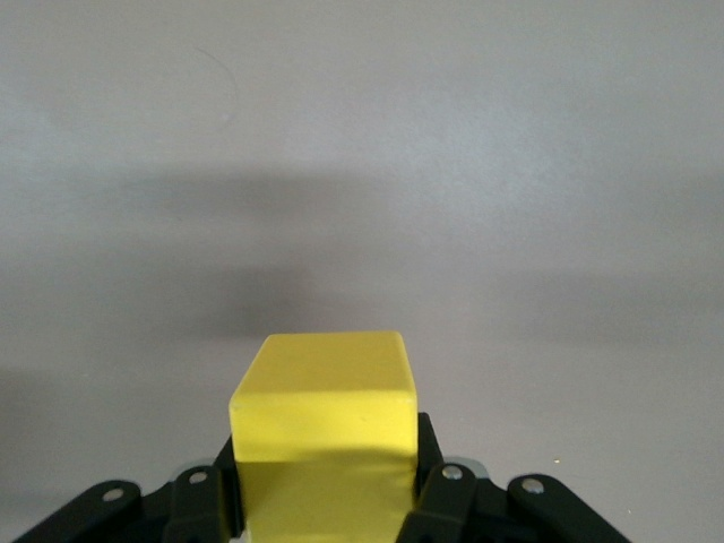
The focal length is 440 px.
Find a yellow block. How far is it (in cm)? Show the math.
Position in the image: (322, 407)
Edges: (232, 437), (416, 437)
Size in pixels = 416 - 232 = 184 px
True size: about 5.1 cm
Depth = focal length * true size / size in pixels = 440 * 5.1 / 184 = 12.2 cm
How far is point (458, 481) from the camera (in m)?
0.110
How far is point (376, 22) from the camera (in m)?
0.290
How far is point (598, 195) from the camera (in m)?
0.315
